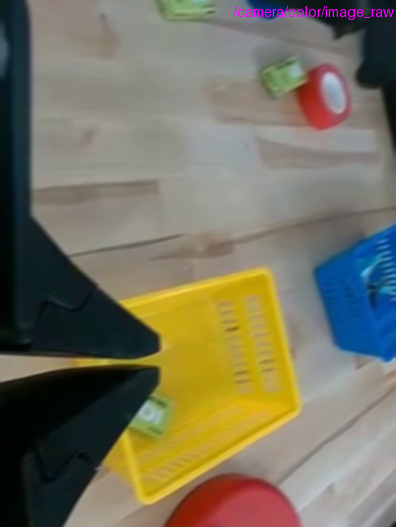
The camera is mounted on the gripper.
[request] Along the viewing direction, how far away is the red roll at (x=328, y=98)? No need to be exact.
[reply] about 21in
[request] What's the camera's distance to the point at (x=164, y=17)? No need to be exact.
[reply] about 16in
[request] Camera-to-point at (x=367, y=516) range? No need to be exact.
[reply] about 19in
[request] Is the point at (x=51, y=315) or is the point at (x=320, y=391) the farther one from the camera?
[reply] the point at (x=320, y=391)
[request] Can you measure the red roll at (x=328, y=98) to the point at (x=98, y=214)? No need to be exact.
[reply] about 12in
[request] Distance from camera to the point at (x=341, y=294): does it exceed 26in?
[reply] nope
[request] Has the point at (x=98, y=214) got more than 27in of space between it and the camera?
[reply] nope
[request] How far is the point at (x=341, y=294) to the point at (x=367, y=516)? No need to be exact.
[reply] about 9in
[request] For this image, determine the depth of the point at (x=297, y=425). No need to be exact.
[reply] about 17in
